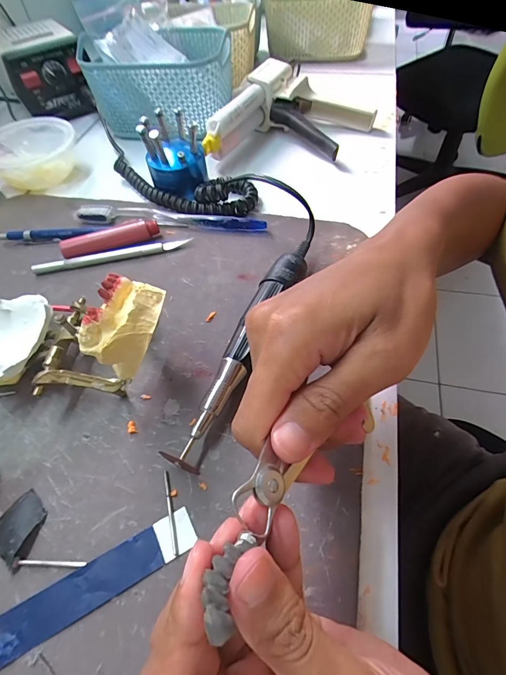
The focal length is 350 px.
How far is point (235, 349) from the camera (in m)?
0.235
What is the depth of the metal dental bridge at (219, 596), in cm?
10.5
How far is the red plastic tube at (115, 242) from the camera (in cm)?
32.4
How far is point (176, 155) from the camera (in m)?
0.334
